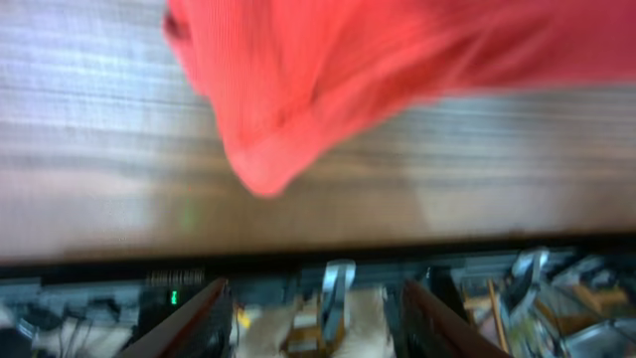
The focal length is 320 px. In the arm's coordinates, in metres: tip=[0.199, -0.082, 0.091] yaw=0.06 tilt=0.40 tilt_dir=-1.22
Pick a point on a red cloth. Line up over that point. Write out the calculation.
Red cloth: pixel (305, 68)
Where the gripper would land: (293, 99)
Error right in the picture ≈ 0.007 m
Error up in the picture ≈ 0.016 m
Picture right, in the arm's axes = (cos(yaw), sin(yaw)) = (cos(0.06), sin(0.06)) = (0.998, 0.060)
Picture up, in the arm's axes = (-sin(yaw), cos(yaw)) = (-0.060, 0.998)
Move = error right × picture right + error up × picture up = 0.007 × (0.998, 0.060) + 0.016 × (-0.060, 0.998) = (0.006, 0.016) m
Goal = tip + move = (0.199, -0.082) + (0.006, 0.016) = (0.205, -0.066) m
Length of the move = √(0.006² + 0.016²) = 0.017 m
Lined up before moving (within 0.02 m)? 0.017 < 0.02, so yes
